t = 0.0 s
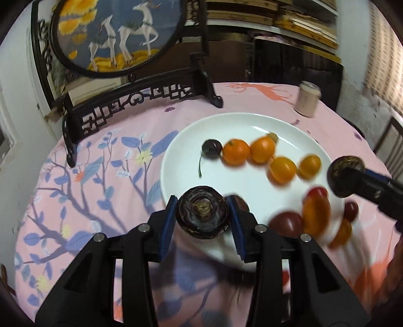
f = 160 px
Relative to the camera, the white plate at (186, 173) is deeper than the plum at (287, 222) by 83 mm.
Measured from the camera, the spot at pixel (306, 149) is 223 mm away.
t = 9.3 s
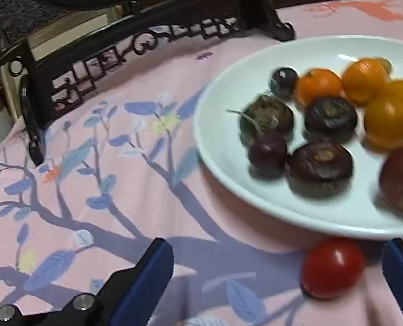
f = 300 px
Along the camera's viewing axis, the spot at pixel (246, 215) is 184 mm out.
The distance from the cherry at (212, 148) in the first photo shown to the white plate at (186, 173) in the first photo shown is 49 mm.
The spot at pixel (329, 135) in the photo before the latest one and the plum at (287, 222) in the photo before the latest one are 305 mm apart.
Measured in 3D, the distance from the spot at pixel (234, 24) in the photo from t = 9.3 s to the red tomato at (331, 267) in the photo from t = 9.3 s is 406 mm.
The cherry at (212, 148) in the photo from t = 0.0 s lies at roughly 212 mm from the camera.
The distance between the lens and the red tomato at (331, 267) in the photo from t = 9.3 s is 120 mm.
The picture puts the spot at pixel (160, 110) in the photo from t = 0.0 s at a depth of 362 mm.
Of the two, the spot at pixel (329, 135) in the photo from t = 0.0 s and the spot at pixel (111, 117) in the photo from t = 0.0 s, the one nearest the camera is the spot at pixel (329, 135) in the photo from t = 0.0 s.
